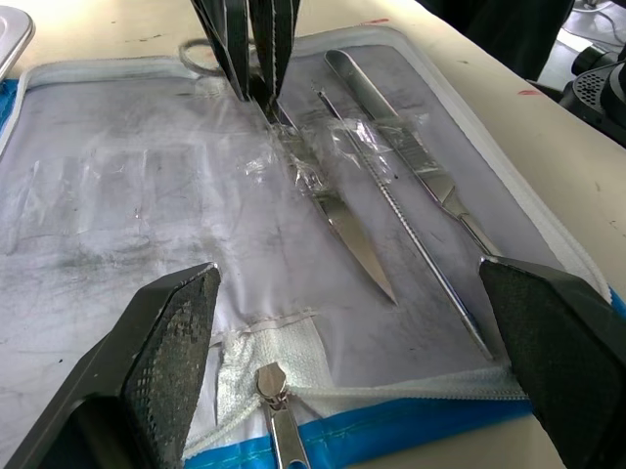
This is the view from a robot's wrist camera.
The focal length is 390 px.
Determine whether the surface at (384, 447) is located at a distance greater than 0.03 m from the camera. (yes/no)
yes
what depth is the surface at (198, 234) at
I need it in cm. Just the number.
11.2
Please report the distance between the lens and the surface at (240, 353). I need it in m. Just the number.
0.090
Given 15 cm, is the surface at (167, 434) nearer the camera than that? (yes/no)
yes
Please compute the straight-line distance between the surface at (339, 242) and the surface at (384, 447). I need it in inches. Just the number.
2.0
